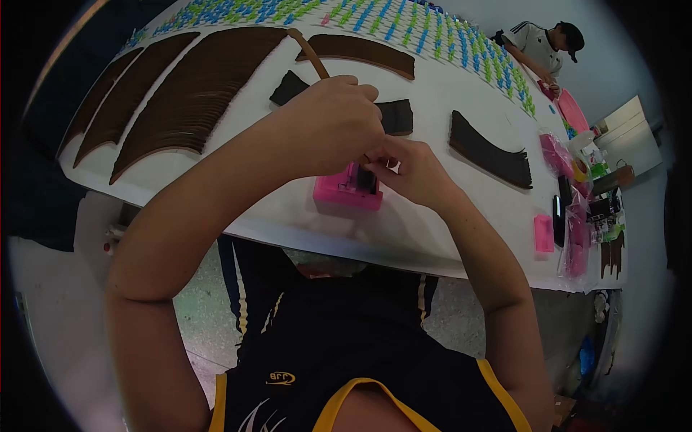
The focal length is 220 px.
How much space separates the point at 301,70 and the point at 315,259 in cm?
86.4

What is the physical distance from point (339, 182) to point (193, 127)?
0.327 meters

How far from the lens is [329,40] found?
0.454 m

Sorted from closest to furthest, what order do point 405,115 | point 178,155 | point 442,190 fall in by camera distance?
point 442,190 < point 178,155 < point 405,115

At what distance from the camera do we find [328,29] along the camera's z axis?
471mm

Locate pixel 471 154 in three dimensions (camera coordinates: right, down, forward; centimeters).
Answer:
(28.9, -14.7, 42.9)

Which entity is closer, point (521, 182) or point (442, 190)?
point (442, 190)

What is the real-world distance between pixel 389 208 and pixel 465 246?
0.480ft

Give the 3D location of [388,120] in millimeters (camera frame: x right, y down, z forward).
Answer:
(88, -199, 412)

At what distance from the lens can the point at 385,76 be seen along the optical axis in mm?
450

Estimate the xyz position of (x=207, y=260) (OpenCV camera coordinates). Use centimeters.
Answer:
(-68.7, 20.9, 93.7)

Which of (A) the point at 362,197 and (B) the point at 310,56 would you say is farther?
(A) the point at 362,197

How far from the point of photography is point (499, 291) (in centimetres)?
25.5

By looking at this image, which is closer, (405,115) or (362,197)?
(362,197)

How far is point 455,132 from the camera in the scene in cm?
43.8

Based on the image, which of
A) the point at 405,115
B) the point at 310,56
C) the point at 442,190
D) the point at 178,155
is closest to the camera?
the point at 310,56

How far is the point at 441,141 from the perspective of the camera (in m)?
0.438

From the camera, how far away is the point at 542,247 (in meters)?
0.404

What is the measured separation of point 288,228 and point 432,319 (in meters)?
1.024

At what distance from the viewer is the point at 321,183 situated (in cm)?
34.5

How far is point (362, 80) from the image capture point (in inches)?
16.96

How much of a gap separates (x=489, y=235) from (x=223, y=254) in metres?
0.539

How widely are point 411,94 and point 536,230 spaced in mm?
483
